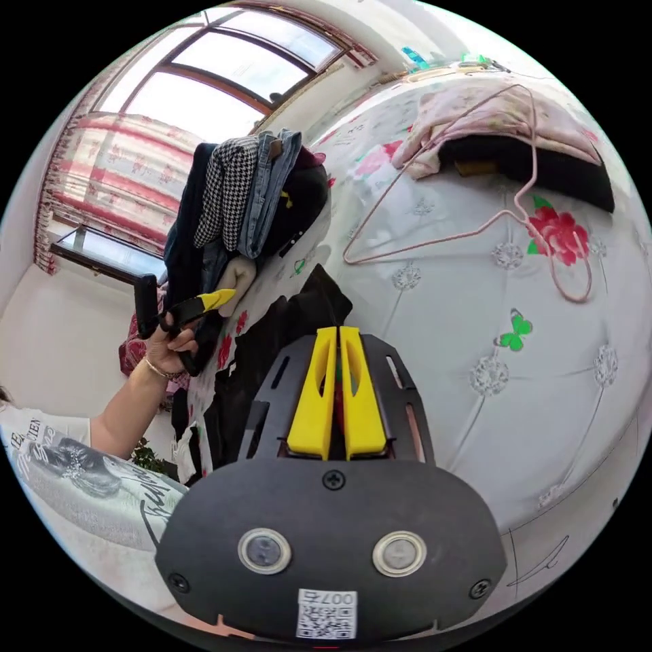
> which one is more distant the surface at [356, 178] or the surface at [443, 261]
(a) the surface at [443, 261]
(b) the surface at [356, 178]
(b) the surface at [356, 178]
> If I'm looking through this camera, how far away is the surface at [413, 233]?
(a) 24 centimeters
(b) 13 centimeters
(a) 24 centimeters
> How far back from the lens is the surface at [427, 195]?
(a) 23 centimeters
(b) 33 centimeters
(a) 23 centimeters
